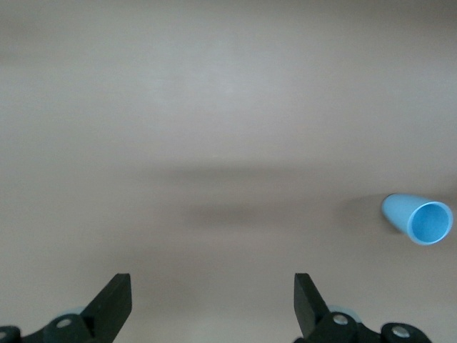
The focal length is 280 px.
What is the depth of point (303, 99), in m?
0.529
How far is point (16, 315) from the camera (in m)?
0.596
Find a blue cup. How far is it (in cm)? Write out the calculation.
Pixel: (423, 218)
Edges: (410, 238), (421, 197)
Size in pixels = √((421 - 410)² + (238 - 197)²) = 42 px
Real size ≈ 7.9 cm
Depth = focal length × real size / size in pixels = 280 × 7.9 / 42 = 52.7 cm
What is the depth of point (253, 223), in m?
0.575
